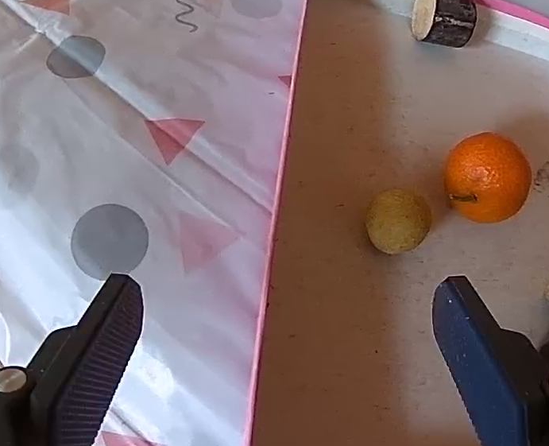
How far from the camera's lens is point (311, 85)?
230mm

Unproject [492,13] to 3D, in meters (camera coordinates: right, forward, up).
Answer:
(0.140, 0.268, 0.129)

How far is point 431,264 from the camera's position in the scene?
196mm

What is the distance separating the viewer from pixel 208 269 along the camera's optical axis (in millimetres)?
182

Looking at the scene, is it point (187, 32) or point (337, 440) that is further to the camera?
point (187, 32)

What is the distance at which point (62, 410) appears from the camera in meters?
0.073

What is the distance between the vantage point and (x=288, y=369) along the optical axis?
0.545 feet

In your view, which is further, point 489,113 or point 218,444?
point 489,113

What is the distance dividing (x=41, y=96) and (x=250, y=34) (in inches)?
4.53

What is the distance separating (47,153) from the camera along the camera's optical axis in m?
0.191

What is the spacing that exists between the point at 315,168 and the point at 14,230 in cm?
13.0

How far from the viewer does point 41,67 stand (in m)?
0.210

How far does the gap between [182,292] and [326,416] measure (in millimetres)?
68

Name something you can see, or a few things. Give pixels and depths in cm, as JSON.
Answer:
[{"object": "small yellowish fruit", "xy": [396, 221], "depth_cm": 17.8}]

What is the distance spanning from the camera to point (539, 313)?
192 millimetres

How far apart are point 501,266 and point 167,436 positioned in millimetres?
155

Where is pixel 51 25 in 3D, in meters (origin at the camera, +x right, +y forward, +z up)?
(-0.120, 0.224, 0.100)

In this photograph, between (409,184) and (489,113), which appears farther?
(489,113)
